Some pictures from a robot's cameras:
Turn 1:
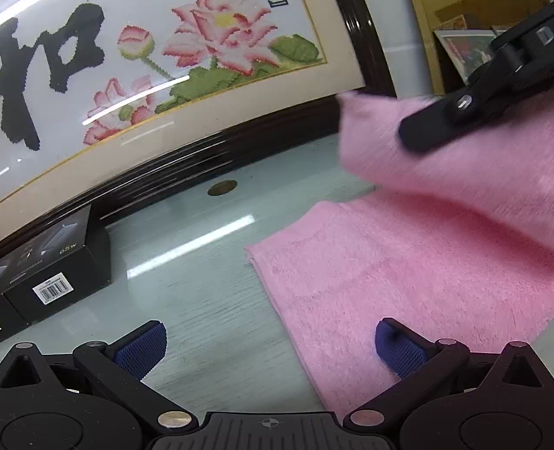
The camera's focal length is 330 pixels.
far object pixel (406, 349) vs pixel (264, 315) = pixel (264, 315)
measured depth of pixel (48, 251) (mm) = 248
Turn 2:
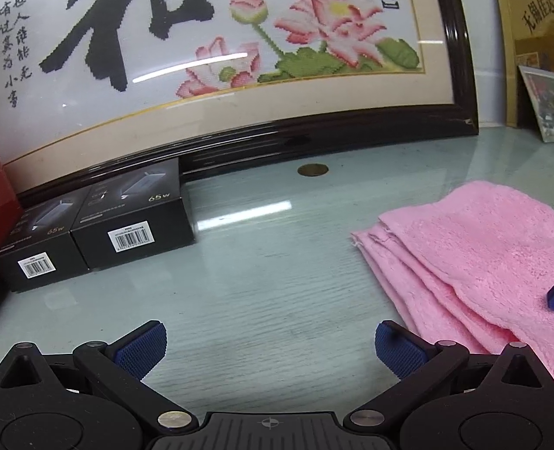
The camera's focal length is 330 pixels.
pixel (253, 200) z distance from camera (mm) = 326
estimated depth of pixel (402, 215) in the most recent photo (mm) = 225
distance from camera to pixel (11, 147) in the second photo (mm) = 320
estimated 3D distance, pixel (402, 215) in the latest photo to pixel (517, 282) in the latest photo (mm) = 97
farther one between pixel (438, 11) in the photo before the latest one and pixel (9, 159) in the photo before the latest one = pixel (438, 11) in the photo before the latest one
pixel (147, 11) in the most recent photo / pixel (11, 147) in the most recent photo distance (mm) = 249
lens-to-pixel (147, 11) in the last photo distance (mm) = 304
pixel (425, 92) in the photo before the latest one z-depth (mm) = 519
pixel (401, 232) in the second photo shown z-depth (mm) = 207
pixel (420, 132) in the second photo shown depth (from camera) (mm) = 401
